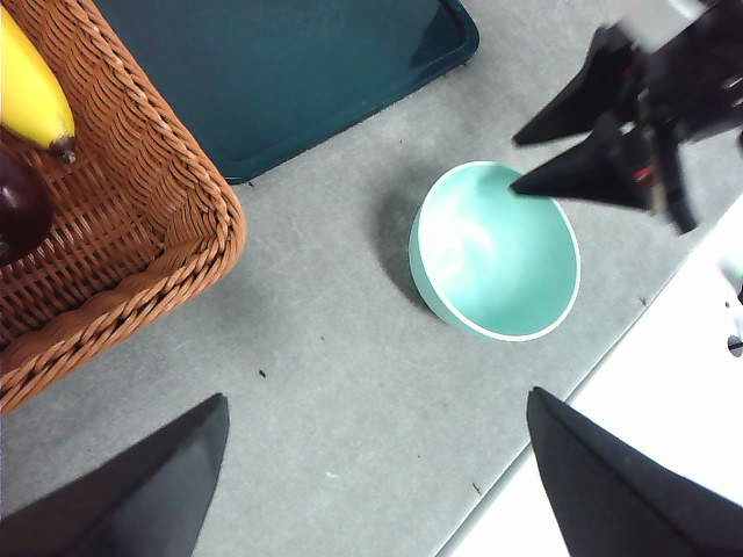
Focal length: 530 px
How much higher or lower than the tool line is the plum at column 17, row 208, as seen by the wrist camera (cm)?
up 1.7

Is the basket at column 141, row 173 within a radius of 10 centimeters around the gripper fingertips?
no

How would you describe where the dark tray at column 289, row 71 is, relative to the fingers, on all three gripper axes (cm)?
left 6.5, then up 7.8, then forward 29.3

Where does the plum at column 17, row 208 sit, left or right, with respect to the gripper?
left

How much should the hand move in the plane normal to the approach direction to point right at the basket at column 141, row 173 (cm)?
left 13.1, then up 2.4

